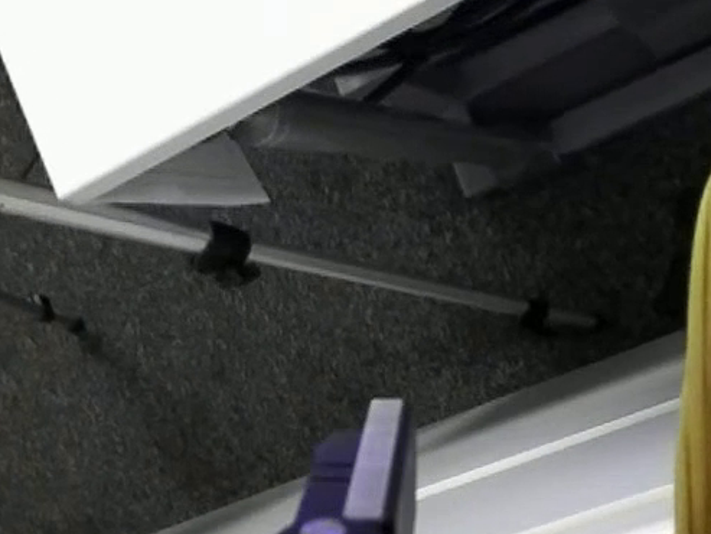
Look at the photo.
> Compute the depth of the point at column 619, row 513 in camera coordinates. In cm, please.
Depth: 27.8 cm.
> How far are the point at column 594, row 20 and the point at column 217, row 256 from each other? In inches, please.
Roughly 21.2 in.
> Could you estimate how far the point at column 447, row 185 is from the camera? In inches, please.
Roughly 48.2 in from the viewpoint.
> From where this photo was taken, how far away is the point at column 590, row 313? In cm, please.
The depth is 112.6 cm.
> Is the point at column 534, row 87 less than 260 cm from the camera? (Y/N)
Y
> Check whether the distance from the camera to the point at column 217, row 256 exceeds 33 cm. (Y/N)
Y
